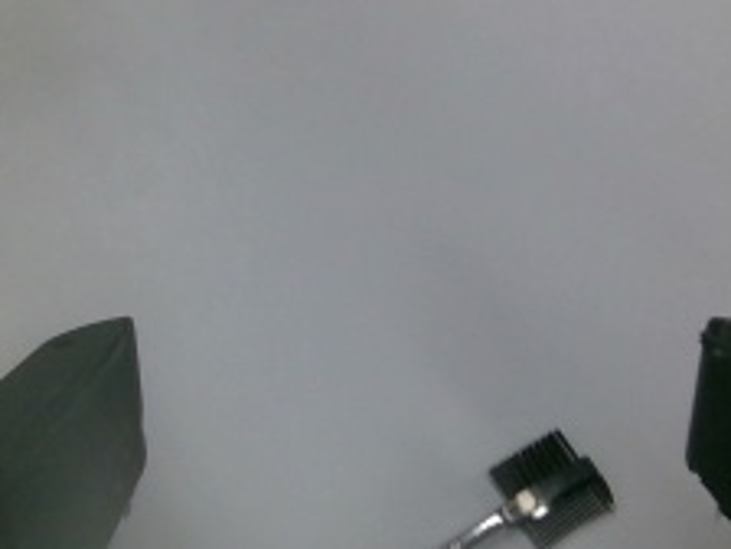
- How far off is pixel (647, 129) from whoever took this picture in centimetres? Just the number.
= 24
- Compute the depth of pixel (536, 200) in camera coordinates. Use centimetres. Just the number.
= 23
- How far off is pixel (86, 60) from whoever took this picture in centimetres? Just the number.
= 29
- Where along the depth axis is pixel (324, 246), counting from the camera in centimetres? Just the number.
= 23
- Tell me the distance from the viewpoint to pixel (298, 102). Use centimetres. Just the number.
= 27
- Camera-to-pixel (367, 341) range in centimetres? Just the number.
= 22
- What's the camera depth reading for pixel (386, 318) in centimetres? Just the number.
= 22
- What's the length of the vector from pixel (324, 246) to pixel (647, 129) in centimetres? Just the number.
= 12
